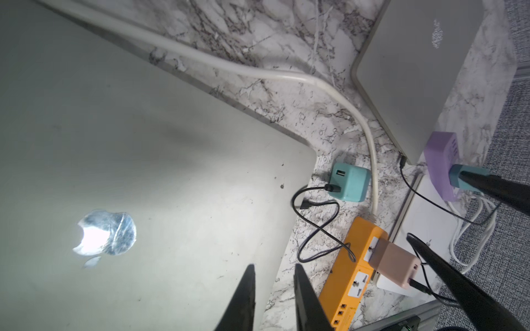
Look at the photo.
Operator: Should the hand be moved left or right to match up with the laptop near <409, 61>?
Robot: right
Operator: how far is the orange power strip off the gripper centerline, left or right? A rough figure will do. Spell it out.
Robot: one hundred five millimetres to the right
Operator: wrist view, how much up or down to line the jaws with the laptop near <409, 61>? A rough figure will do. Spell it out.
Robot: ninety-six millimetres up
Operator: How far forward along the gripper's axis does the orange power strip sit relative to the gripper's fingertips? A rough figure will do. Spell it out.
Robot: ninety-five millimetres
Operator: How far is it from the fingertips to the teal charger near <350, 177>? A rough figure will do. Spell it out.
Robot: one hundred forty-seven millimetres
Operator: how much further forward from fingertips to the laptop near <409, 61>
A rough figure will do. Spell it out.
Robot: two hundred thirteen millimetres
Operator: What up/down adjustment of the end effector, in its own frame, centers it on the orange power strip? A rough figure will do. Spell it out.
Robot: one hundred thirty-eight millimetres down
